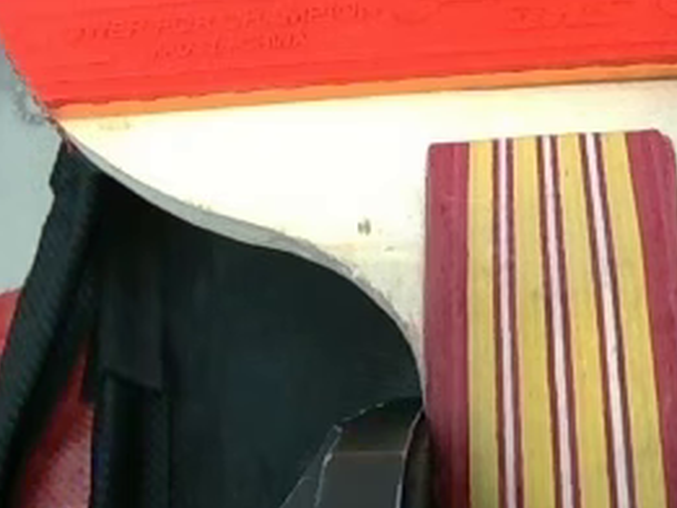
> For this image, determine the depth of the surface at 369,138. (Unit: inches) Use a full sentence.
The camera is separated from the surface at 369,138 by 4.2 in.
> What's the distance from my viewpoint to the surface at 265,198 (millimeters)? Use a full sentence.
In camera coordinates, the surface at 265,198 has a depth of 108 mm.
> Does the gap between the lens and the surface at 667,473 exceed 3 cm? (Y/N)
Y.
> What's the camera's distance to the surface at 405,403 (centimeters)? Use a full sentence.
The surface at 405,403 appears at a camera distance of 9.3 cm.
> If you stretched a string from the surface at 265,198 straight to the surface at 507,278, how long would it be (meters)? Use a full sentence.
In the real scene, the surface at 265,198 and the surface at 507,278 are separated by 0.029 m, point to point.
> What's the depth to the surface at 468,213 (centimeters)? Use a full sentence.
From the lens, the surface at 468,213 is about 9.7 cm away.
